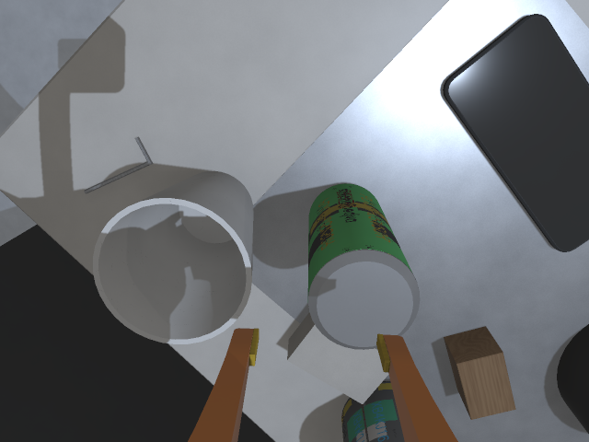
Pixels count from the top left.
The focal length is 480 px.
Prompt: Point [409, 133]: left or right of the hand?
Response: right

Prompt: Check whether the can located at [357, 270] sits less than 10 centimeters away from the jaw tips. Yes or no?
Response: yes

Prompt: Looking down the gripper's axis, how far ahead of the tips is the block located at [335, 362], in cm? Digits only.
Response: 15.8

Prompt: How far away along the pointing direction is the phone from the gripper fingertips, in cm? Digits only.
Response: 17.9

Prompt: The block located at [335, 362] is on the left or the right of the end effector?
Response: right

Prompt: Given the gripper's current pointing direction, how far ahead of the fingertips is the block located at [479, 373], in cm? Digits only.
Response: 14.8

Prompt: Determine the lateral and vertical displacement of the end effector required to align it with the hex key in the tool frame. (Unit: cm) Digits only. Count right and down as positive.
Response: -13.2, -1.3

